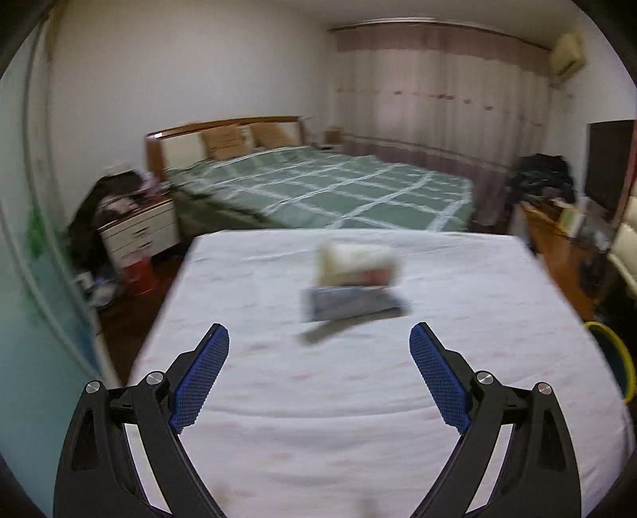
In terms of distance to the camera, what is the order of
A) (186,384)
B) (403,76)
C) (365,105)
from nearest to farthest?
1. (186,384)
2. (403,76)
3. (365,105)

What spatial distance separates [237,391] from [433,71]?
3401 mm

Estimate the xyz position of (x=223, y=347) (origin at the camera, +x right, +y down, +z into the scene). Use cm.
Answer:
(-4.2, 3.9, 10.2)

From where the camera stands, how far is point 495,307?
0.274 meters

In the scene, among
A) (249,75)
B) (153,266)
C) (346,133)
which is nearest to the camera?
(153,266)

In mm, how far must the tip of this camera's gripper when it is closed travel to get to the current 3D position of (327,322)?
139

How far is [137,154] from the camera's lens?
4.915 feet

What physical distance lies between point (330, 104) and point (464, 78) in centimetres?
194.3

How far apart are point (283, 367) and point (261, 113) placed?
2.823 metres

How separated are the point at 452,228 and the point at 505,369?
815mm

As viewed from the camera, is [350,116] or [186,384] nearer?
[186,384]

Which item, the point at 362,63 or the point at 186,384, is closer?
the point at 186,384

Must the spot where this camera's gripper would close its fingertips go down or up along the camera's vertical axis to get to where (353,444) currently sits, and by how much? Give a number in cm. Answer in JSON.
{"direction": "down", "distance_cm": 10.5}

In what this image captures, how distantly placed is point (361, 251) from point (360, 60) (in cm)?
356.2

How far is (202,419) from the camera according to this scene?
16.2 cm

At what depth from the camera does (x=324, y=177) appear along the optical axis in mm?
1600

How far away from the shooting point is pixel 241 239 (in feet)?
1.284

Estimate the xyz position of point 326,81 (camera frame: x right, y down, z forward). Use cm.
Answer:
(15.0, -264.0, 284.4)

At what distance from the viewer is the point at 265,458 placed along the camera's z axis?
0.139 metres

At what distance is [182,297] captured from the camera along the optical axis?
294 mm

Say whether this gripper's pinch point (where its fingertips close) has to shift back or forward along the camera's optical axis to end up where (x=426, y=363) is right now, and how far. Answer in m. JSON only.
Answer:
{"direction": "back", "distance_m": 0.039}

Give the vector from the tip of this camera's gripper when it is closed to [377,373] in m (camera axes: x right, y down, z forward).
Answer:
(0.057, 0.068, 0.078)

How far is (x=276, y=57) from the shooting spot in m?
2.114

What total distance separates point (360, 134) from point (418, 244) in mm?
3161

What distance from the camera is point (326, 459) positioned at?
0.461 ft

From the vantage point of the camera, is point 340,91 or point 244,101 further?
point 340,91

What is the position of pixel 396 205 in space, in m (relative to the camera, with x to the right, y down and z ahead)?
(0.384, -0.274, 1.107)
